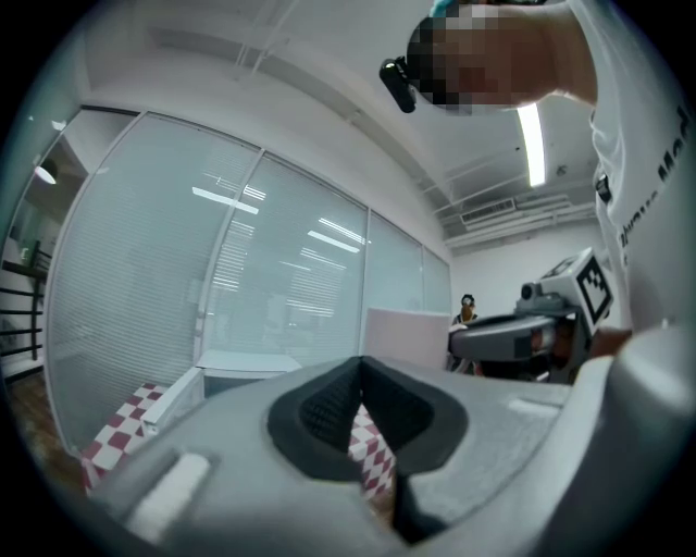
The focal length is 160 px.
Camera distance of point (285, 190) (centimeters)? It's roughly 119.8 centimeters from the lens.
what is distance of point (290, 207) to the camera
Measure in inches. Close to 47.7 inches.
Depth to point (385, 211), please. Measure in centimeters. The camera is 199.8 centimeters from point (385, 211).
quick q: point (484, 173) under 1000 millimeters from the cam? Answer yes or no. No.
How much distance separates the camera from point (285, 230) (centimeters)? Close to 116.4 centimeters.
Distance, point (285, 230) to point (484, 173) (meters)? Looks like 3.267 meters.
